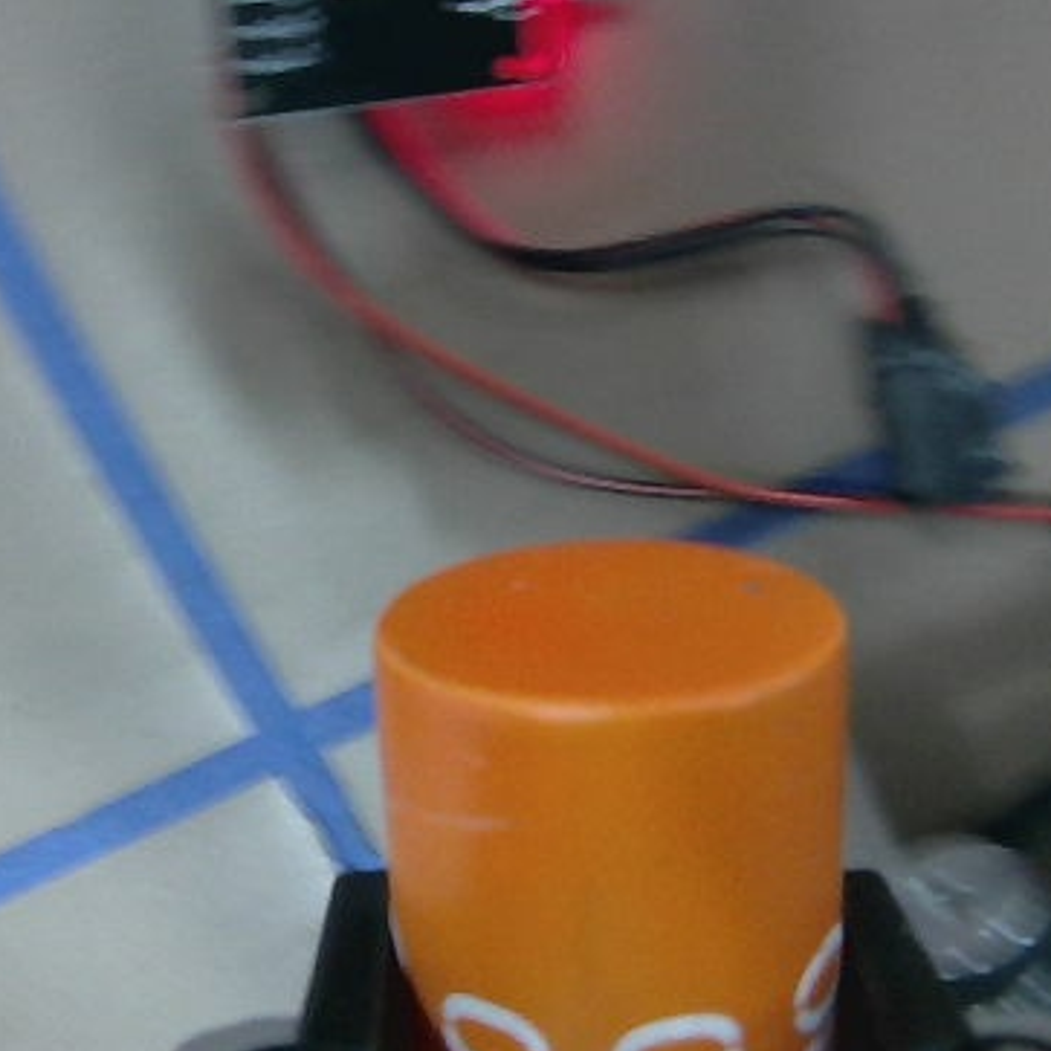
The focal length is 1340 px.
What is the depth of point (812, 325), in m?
0.253
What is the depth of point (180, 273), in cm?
24.2
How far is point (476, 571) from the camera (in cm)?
14.2
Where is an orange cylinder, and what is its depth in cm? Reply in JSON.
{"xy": [618, 823], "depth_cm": 11.2}
